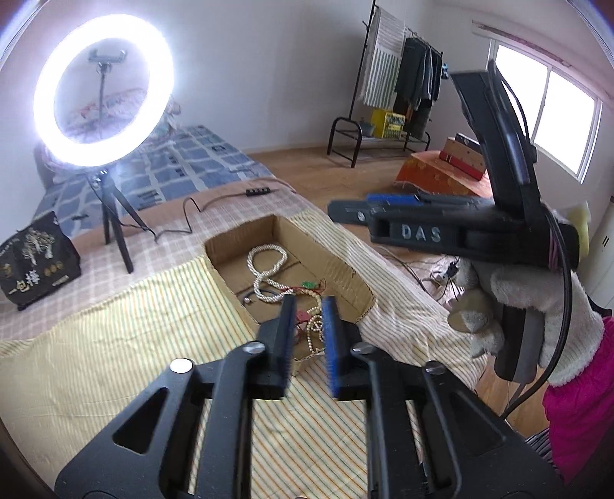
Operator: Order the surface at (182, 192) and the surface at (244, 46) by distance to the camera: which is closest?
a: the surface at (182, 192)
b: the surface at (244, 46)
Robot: a
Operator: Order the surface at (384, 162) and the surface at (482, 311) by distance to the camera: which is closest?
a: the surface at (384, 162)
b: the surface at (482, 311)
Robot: b
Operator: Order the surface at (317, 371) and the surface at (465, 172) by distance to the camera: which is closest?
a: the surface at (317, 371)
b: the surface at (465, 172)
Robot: a
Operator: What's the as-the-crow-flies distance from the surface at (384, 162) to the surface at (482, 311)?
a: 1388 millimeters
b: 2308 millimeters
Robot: b
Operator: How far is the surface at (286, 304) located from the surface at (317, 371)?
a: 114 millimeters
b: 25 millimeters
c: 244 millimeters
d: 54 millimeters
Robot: c
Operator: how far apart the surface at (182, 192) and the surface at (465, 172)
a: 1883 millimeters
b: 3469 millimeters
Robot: a
